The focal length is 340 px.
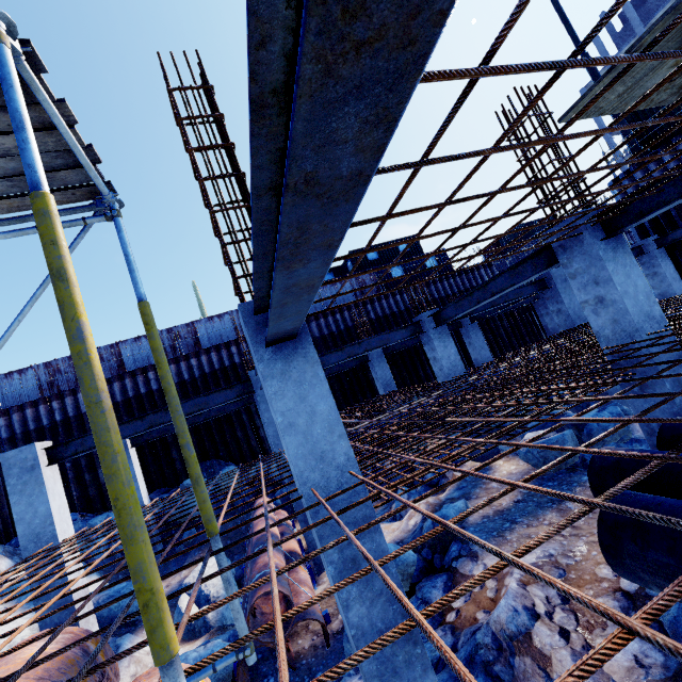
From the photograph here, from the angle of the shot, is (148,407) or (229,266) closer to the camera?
(229,266)

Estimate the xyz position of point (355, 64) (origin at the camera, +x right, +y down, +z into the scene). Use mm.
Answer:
(32, -614, 757)

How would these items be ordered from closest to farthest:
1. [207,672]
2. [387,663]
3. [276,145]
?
1. [276,145]
2. [207,672]
3. [387,663]

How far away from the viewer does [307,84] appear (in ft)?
2.50

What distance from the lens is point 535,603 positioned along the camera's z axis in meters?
3.89

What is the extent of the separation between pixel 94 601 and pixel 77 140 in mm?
10552

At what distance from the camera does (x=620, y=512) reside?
1.28m

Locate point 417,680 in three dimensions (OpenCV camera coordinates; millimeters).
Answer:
(698, 3108, 3123)

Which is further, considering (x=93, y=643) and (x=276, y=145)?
(x=93, y=643)

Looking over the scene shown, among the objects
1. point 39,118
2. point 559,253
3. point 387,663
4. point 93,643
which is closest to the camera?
point 39,118

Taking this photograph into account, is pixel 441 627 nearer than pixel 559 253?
Yes

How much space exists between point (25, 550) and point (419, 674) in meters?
7.63

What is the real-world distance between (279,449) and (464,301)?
18.4 ft

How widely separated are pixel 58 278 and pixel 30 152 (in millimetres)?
648

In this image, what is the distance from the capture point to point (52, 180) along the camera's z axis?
270cm

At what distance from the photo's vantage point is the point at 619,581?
12.7ft

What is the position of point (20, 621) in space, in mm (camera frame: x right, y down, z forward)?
(-7520, 6594, 8008)

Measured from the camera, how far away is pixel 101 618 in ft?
26.2

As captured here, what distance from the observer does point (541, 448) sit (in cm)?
217

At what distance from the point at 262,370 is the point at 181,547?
11.1 metres

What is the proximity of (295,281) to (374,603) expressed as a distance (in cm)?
311

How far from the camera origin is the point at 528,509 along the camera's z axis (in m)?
6.07

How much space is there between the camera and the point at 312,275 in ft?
6.38
